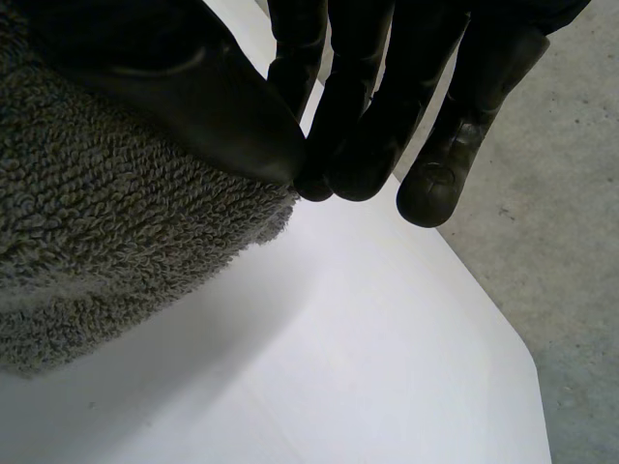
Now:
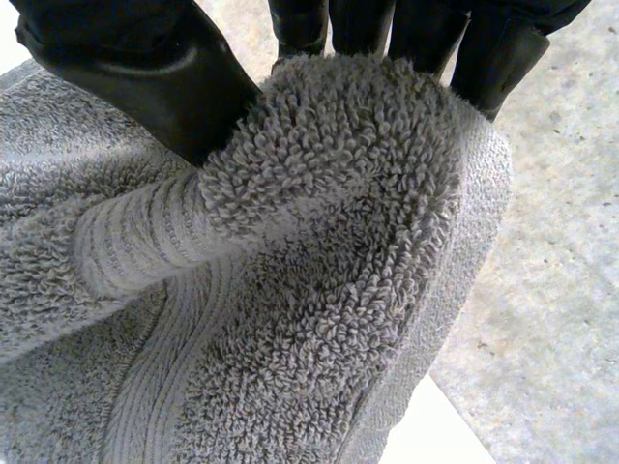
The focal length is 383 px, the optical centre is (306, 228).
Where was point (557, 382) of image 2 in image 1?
[574, 240]
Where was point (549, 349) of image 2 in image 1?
[570, 210]
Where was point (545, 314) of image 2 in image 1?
[569, 176]
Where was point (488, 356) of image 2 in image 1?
[509, 221]
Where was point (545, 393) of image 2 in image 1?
[561, 252]
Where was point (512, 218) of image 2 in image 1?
[547, 78]
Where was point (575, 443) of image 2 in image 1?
[582, 293]
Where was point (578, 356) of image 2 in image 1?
[598, 214]
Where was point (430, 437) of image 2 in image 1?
[458, 290]
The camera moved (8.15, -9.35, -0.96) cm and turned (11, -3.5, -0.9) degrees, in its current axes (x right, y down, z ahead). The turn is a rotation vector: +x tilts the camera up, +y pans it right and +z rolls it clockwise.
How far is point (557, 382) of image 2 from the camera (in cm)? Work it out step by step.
Same point in image 1: (574, 240)
Lens distortion: small
Without the rotation = (574, 240) rotated by (-11, 3.5, 0.9) degrees = (618, 322)
Disparity in x = 618 - 557 = 61 px
Pixels from centre = 618 - 306 = 312 px
Depth = (focal length × move right - pixels from centre × move ahead) / disparity = (383 × 8.15 - 312 × (-0.96)) / 61 = (3121.45 - (-299.52)) / 61 = 3420.97 / 61 = 56.1 cm
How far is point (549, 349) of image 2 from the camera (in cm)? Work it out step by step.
Same point in image 1: (570, 210)
Lens distortion: small
Without the rotation = (570, 210) rotated by (-11, 3.5, 0.9) degrees = (609, 289)
Disparity in x = 609 - 549 = 60 px
Pixels from centre = 609 - 306 = 303 px
Depth = (focal length × move right - pixels from centre × move ahead) / disparity = (383 × 8.15 - 303 × (-0.96)) / 60 = (3121.45 - (-290.88)) / 60 = 3412.33 / 60 = 56.9 cm
